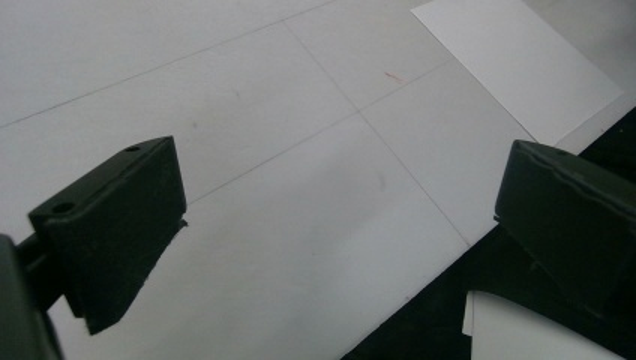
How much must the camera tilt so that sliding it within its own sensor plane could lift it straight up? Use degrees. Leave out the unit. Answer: 65
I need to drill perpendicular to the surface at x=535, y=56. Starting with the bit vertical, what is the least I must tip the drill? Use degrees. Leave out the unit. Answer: 1
